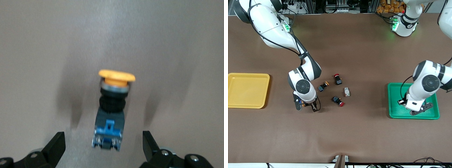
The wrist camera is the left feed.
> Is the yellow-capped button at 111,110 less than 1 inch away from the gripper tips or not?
No.
